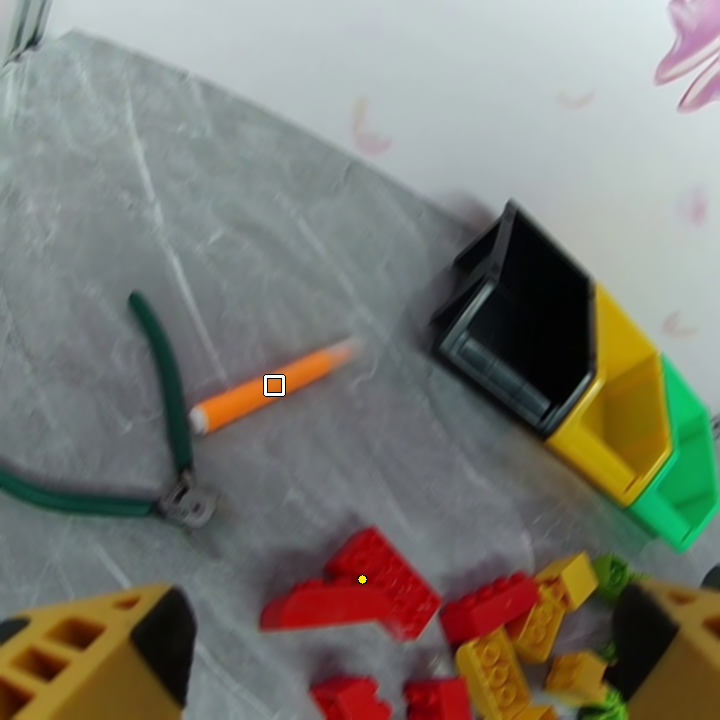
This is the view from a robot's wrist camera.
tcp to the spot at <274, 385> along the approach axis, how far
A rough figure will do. 0.19 m.
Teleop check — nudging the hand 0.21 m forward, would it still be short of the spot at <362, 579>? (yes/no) No.
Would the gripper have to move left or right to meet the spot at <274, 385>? Left.
